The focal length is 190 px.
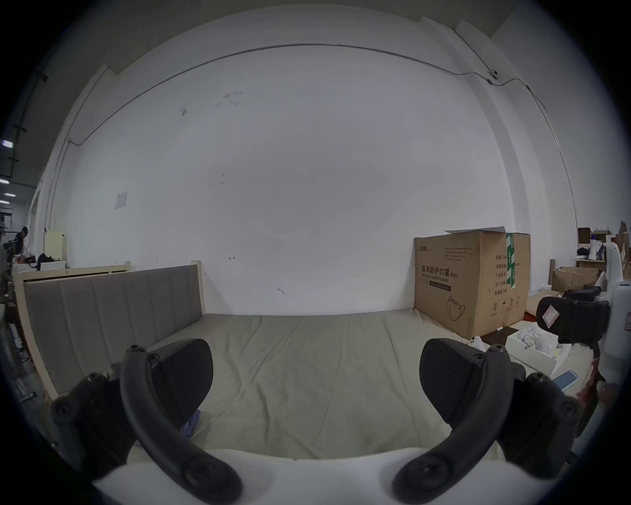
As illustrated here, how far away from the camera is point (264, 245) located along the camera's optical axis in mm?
1191

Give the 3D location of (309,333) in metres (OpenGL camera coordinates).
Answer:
(-0.032, -0.406, -0.895)

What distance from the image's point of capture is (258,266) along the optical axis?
1191mm

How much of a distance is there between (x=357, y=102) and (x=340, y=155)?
1.895ft

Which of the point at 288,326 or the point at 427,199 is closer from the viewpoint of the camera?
the point at 288,326

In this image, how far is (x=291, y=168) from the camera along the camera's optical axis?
3.903ft

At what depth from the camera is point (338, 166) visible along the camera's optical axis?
1194 mm

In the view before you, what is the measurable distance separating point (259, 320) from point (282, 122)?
1.415 m

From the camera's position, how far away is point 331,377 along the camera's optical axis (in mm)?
522

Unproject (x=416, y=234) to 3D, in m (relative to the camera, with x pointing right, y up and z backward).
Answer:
(0.718, 0.134, -1.205)

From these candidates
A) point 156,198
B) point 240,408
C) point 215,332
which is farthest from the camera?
point 156,198

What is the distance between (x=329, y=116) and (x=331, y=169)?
0.474 metres

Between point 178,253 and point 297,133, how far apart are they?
1.271 meters

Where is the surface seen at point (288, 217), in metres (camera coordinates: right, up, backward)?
(-0.178, 0.234, -1.193)

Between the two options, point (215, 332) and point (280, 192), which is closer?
point (215, 332)

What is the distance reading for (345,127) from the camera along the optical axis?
1.188 metres

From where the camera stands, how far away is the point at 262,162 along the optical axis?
118.6 centimetres

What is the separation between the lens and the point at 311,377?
527mm

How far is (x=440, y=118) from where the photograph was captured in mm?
1172

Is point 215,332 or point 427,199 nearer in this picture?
point 215,332

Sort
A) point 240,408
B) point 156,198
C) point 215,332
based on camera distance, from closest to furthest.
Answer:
1. point 240,408
2. point 215,332
3. point 156,198

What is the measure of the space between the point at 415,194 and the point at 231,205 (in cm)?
131.2

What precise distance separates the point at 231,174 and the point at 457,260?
4.946 feet
